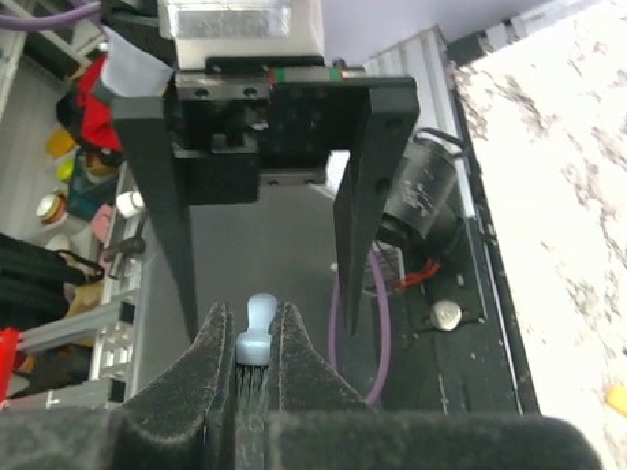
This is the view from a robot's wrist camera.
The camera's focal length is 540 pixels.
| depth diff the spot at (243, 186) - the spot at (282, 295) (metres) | -0.360 |
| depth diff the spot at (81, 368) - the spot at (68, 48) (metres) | -1.835 |
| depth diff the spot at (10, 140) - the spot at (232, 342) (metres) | 2.266 |
